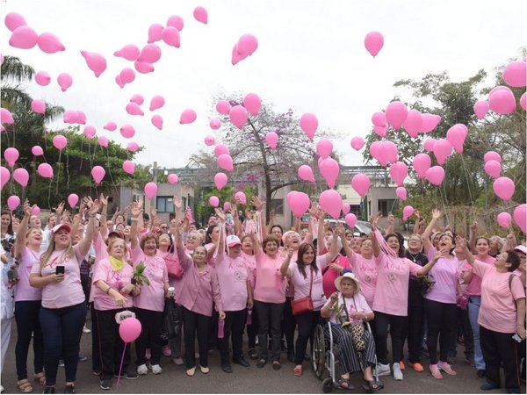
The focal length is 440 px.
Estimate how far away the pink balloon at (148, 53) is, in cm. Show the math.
Endpoints: (140, 53), (161, 53)
Physical size ≈ 29.9 cm
Size in the image = 161 - 140 = 21 px
Depth = focal length * physical size / size in the image = 440 * 29.9 / 21 = 626.5 cm
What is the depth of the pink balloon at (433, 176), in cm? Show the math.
Endpoints: (435, 165), (435, 185)
Physical size ≈ 29.8 cm
Size in the image = 185 - 165 = 20 px
Depth = focal length * physical size / size in the image = 440 * 29.8 / 20 = 655.6 cm
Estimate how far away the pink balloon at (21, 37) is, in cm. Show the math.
Endpoints: (9, 38), (38, 38)
Physical size ≈ 35.4 cm
Size in the image = 38 - 9 = 29 px
Depth = focal length * physical size / size in the image = 440 * 35.4 / 29 = 537.1 cm
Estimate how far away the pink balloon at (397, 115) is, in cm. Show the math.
Endpoints: (396, 101), (396, 129)
Physical size ≈ 36.9 cm
Size in the image = 129 - 101 = 28 px
Depth = focal length * physical size / size in the image = 440 * 36.9 / 28 = 579.9 cm
